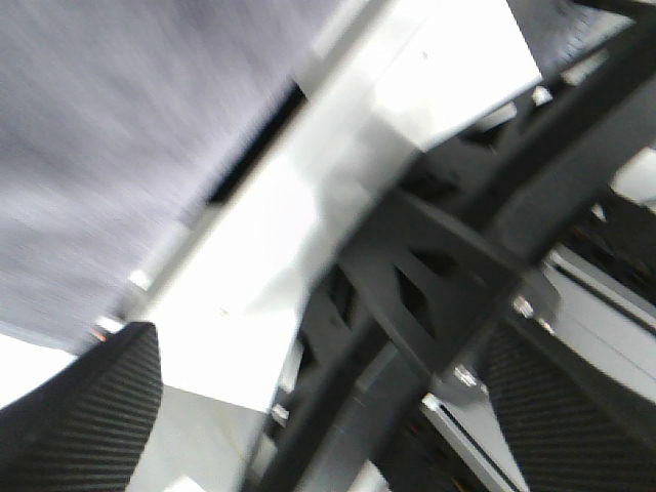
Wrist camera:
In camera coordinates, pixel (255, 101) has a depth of 8 inches.
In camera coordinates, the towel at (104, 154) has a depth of 7 inches.
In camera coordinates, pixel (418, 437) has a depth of 17 inches.
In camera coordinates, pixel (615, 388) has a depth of 3 inches.
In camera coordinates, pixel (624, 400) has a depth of 3 inches.
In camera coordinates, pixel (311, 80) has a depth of 17 inches.
